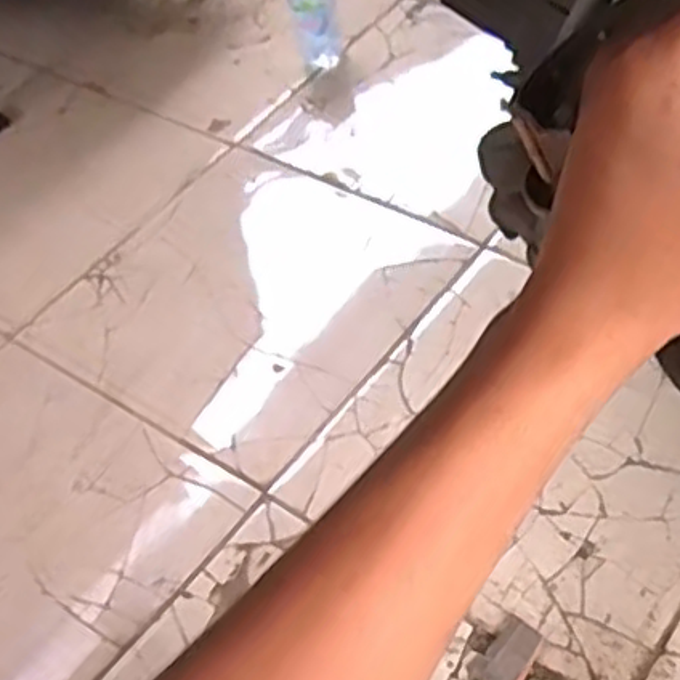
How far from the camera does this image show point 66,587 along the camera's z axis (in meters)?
0.838

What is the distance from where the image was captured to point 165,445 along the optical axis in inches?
35.15

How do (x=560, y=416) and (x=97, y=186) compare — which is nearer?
(x=560, y=416)

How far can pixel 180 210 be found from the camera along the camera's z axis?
111.8 centimetres

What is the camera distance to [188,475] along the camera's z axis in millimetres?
881

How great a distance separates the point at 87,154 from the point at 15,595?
0.595 meters

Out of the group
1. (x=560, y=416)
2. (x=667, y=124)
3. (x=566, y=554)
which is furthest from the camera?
(x=566, y=554)

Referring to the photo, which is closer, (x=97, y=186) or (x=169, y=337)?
(x=169, y=337)

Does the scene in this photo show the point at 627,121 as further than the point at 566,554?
No

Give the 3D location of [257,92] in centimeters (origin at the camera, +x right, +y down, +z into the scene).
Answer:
(-10.5, -32.5, 126.5)

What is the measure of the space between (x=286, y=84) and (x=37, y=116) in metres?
0.328

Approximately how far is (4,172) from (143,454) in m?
0.511

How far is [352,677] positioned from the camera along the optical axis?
266 millimetres

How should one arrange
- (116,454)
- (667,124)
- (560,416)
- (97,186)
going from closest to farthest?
(667,124), (560,416), (116,454), (97,186)

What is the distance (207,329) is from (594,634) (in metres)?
0.507

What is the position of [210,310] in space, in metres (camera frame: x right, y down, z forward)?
(-0.136, -0.028, 0.993)

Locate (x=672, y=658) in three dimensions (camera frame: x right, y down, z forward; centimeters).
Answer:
(27.1, 25.9, 68.1)

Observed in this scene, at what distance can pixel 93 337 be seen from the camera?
39.61 inches

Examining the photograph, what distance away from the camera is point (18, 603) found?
82.7 centimetres

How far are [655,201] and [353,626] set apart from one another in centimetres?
15.2

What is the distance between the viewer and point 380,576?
269mm

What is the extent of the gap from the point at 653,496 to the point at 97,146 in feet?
2.692

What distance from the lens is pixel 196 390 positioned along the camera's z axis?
944mm
